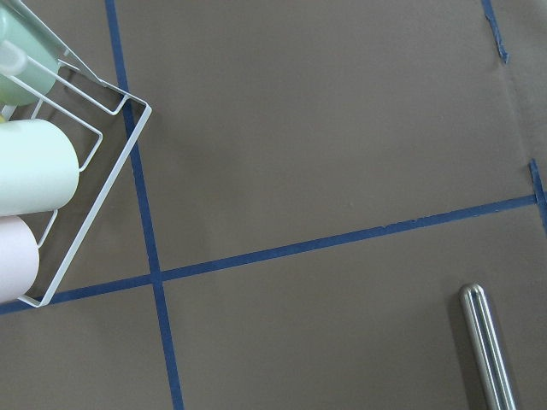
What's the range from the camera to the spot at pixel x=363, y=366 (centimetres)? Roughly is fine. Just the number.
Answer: 39
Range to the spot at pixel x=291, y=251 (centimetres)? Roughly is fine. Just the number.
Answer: 40
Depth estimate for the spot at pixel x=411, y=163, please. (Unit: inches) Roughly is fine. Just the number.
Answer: 16
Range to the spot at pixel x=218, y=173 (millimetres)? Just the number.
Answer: 408
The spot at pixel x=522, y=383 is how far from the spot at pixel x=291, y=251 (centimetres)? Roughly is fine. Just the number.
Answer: 26
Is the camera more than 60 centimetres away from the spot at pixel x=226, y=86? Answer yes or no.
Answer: no
